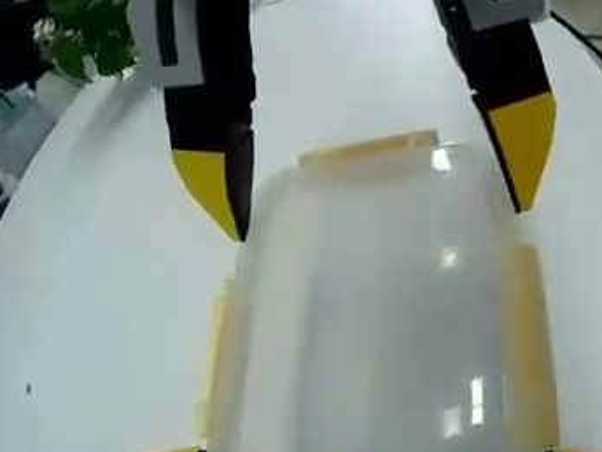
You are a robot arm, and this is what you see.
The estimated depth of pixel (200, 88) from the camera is 10.4 centimetres.
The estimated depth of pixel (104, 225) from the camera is 40.1 centimetres.
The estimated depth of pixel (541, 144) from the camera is 9.2 centimetres.
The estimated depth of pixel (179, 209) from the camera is 33.2 centimetres.
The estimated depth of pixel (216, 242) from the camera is 28.1 centimetres.
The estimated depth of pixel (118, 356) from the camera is 27.0 centimetres.
